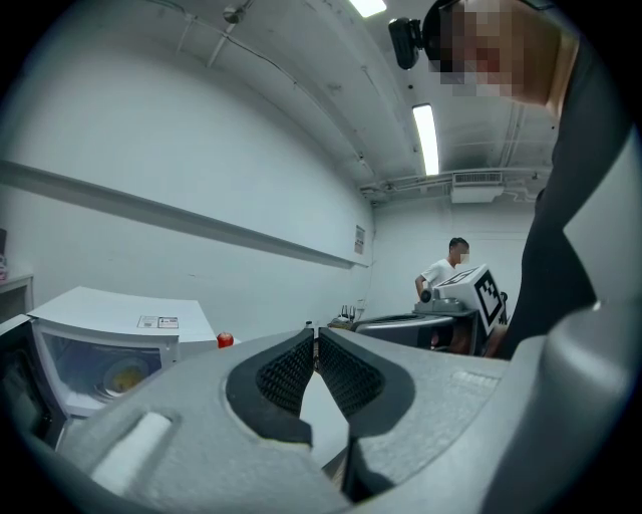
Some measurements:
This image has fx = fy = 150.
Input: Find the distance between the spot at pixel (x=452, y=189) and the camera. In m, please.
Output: 2.14 m
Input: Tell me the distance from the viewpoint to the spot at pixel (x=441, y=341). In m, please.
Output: 0.12 m
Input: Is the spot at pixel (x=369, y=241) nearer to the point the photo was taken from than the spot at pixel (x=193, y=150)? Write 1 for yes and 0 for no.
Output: 0
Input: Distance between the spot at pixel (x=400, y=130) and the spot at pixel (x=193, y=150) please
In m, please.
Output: 2.60 m
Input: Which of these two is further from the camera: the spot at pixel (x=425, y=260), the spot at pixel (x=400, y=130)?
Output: the spot at pixel (x=425, y=260)
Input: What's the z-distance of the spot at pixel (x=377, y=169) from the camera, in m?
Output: 2.69 m
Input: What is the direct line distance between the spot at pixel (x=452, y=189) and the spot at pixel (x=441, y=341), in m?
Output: 3.32 m
